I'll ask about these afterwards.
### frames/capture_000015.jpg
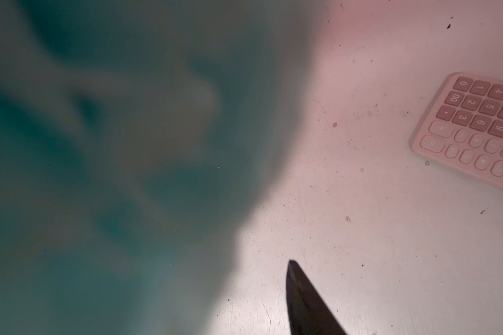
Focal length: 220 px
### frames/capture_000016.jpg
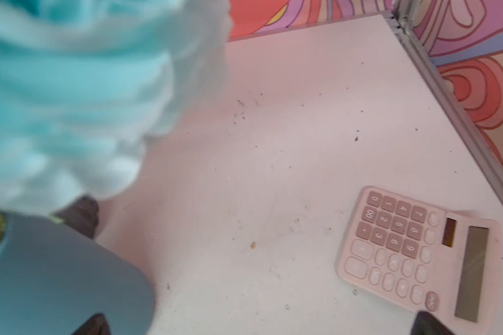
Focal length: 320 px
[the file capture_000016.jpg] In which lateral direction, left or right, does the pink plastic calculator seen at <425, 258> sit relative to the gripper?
right

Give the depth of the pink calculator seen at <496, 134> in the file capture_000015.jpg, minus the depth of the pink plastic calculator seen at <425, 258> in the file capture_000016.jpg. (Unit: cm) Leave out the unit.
-8.3

